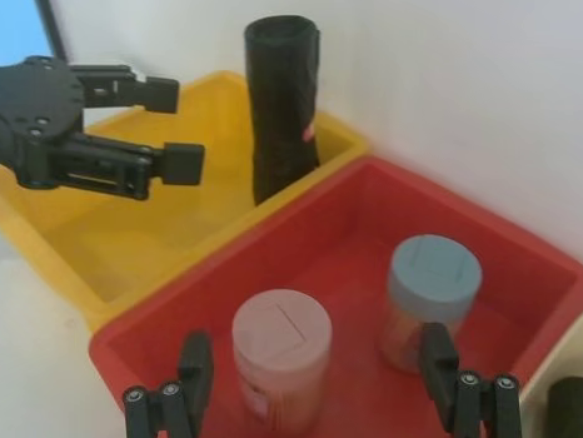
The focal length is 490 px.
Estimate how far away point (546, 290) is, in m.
0.31
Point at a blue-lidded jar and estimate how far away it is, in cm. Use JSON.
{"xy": [432, 294], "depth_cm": 26.0}
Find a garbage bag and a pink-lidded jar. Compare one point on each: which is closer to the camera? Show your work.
Garbage bag: at (283, 100), depth ≈ 31.7 cm
Pink-lidded jar: at (283, 358), depth ≈ 23.3 cm
Depths: 23.3 < 31.7
Closer to the camera: pink-lidded jar
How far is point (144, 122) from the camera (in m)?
0.42
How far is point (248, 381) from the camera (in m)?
0.25
